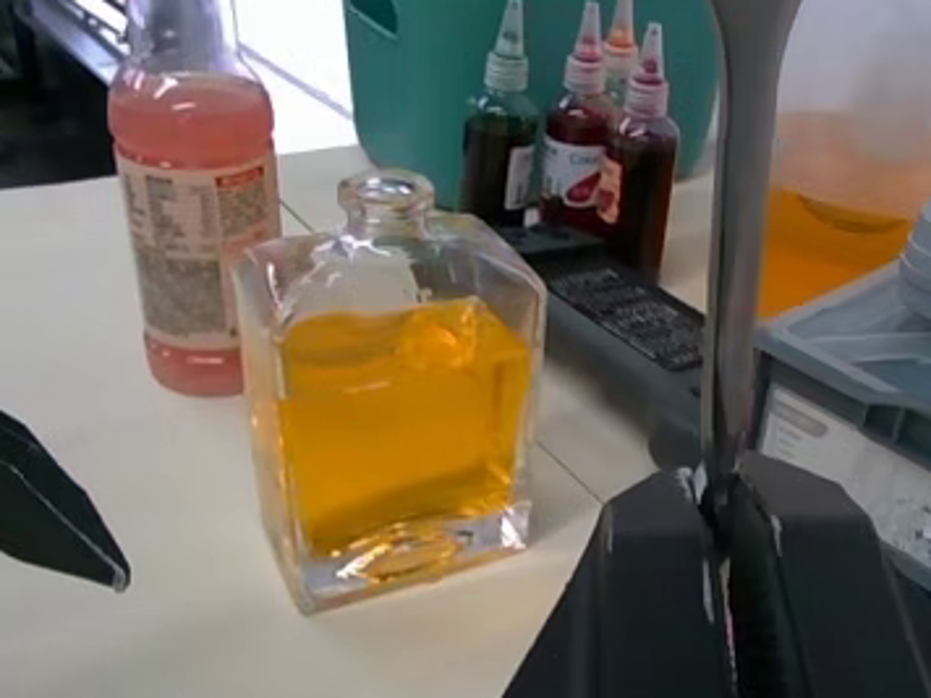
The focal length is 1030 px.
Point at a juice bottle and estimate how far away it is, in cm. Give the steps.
Location: (186, 105)
Edge pixels: (118, 158), (270, 134)
Span in pixels = √((270 - 118)² + (158 - 134)²) = 154 px
Actual span ≈ 5.8 cm
Distance = focal length · actual span / span in pixels = 1030 · 5.8 / 154 = 38.8 cm
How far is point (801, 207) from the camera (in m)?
0.493
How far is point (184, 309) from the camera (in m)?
0.418
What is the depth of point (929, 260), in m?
0.353
